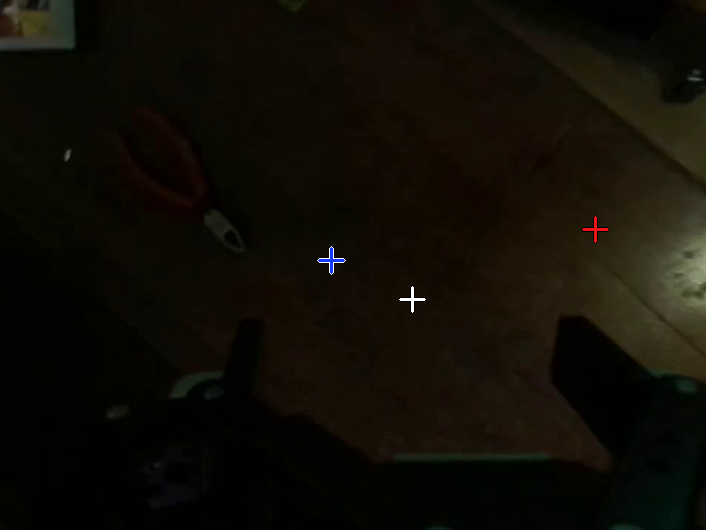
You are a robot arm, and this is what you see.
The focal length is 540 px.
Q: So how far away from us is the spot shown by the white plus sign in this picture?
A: 37.2 centimeters
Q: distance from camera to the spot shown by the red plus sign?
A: 34.4 centimeters
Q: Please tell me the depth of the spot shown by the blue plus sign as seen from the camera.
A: 37.8 centimeters
